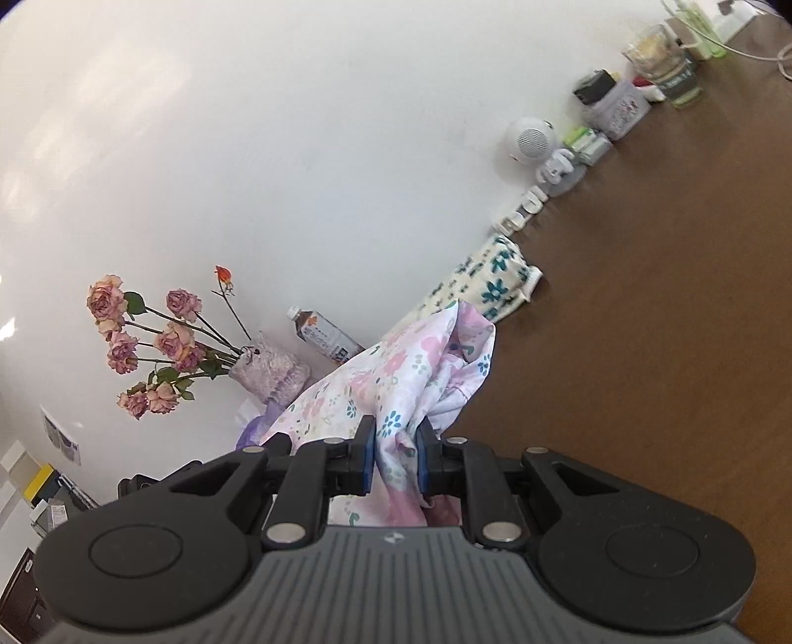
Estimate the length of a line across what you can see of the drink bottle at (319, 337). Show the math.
Physical size ≈ 6.0 cm
Endpoints: (313, 347), (331, 323)
Size in pixels = √((331 - 313)² + (347 - 323)²) = 30 px
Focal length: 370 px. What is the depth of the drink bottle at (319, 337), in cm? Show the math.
Distance from the camera = focal length × physical size / size in pixels = 370 × 6.0 / 30 = 74.0 cm
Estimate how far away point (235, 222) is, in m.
0.689
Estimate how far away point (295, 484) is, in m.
0.072
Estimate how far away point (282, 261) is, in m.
0.720
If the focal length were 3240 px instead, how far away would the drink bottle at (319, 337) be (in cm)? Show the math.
Distance from the camera = focal length × physical size / size in pixels = 3240 × 6.0 / 30 = 648.0 cm
